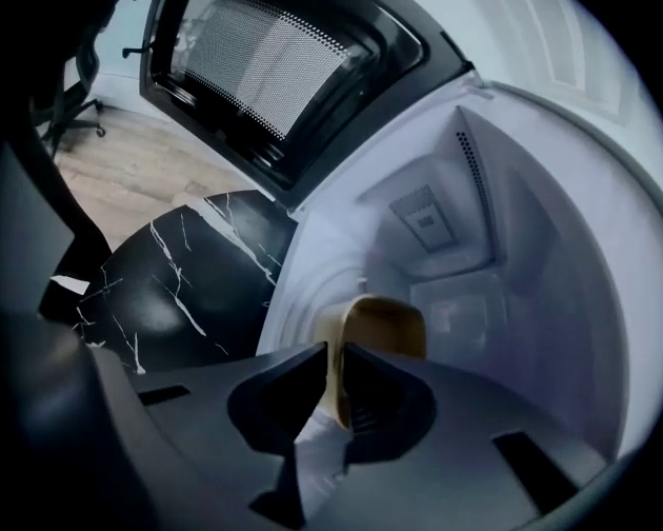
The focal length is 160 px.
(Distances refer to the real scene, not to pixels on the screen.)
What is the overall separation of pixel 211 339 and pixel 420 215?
27.0 cm

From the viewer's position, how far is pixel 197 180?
15.1 cm

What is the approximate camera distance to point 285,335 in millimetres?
137

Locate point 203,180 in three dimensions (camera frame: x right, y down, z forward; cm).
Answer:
(-16.3, -10.7, 15.6)

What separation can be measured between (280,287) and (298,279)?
0.067ft

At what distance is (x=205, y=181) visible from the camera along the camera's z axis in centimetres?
15.8

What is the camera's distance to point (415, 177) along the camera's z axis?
121 mm

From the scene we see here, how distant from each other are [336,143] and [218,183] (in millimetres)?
158

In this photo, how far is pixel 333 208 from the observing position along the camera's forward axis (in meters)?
0.182

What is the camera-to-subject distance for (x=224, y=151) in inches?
5.95

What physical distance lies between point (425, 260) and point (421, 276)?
37mm

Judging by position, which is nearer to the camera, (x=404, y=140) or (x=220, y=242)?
(x=404, y=140)

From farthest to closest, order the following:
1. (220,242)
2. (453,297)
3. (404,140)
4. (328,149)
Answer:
(453,297) → (220,242) → (328,149) → (404,140)

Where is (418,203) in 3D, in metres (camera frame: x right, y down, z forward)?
(0.094, -0.067, 0.153)

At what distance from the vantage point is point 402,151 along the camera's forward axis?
0.340ft

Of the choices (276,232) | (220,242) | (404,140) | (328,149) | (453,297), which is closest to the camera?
(404,140)

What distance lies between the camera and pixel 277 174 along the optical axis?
0.557 feet

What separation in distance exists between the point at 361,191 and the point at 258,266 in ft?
0.473

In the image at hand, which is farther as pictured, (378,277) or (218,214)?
(378,277)

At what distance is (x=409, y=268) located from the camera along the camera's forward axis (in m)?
0.278

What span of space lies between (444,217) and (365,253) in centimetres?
11.8

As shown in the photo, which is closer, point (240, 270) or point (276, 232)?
point (240, 270)

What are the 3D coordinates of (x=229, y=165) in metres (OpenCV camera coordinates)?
(-0.135, -0.132, 0.170)
